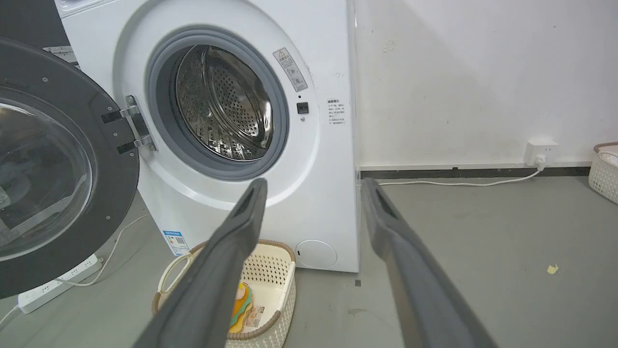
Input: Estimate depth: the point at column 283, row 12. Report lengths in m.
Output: About 0.385 metres.
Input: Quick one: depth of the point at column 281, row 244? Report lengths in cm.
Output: About 60.5 centimetres.
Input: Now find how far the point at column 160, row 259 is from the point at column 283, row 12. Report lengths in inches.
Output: About 34.5 inches.
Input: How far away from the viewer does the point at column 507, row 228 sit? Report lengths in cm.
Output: About 74.0 centimetres.
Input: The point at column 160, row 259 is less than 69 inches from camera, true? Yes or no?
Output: Yes.
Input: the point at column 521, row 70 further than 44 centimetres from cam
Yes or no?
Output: Yes.
